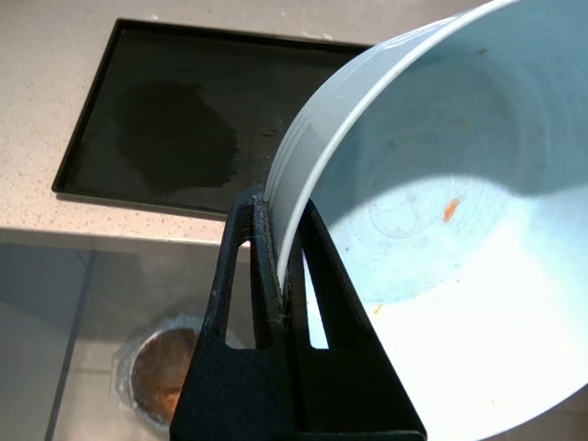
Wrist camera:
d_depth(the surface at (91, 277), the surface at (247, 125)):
74 centimeters
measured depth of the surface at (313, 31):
59 centimeters
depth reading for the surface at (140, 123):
49 centimeters
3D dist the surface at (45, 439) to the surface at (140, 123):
93 centimeters
